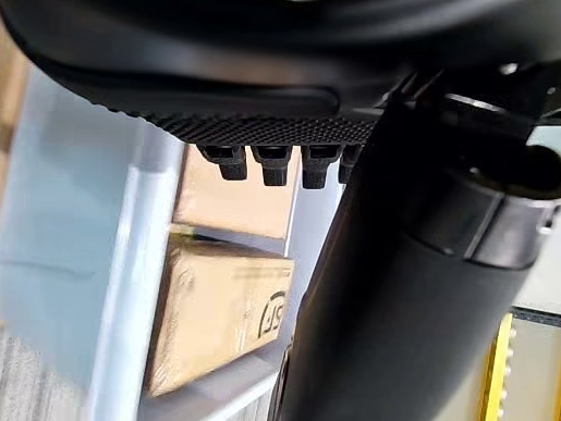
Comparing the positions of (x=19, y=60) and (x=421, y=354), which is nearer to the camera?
(x=421, y=354)

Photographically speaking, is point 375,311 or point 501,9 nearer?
point 501,9

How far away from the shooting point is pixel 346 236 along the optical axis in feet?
0.22

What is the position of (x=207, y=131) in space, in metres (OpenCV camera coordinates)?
(-0.020, -0.021, 0.092)

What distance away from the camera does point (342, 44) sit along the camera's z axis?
0.05 meters

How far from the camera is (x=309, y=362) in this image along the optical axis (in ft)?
0.27

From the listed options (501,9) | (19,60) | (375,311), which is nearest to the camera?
(501,9)

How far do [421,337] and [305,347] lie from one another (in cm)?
2.9

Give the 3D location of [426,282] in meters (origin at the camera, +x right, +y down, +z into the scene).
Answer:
(0.027, 0.013, 0.060)

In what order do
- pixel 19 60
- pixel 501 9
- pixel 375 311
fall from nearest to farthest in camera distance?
pixel 501 9 → pixel 375 311 → pixel 19 60

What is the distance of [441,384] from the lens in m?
0.07

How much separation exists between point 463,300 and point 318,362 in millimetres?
37

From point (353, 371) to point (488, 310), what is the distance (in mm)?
31

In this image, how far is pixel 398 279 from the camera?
2.43 inches

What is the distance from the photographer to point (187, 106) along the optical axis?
2.75 inches

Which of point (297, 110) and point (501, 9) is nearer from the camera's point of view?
point (501, 9)

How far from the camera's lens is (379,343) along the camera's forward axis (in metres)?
0.07

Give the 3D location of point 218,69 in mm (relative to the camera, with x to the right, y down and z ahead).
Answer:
(-11, -25, 59)

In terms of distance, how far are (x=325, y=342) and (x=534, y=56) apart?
6.6 cm

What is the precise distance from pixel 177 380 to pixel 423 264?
39.2cm

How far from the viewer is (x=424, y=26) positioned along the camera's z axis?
48mm

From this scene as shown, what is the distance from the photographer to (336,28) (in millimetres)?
50

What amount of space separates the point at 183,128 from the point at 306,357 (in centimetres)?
6.8
